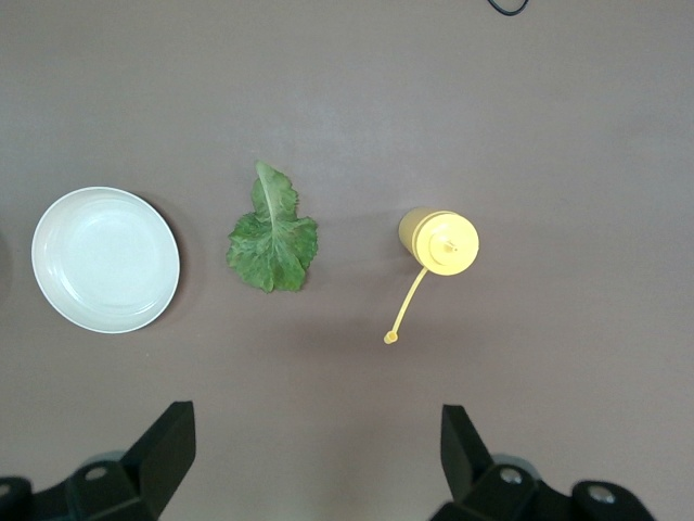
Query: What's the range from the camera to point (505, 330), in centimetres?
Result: Its depth is about 59.3 centimetres.
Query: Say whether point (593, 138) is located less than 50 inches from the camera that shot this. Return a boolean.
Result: True
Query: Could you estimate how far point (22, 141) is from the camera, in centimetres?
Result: Around 55.8 centimetres.
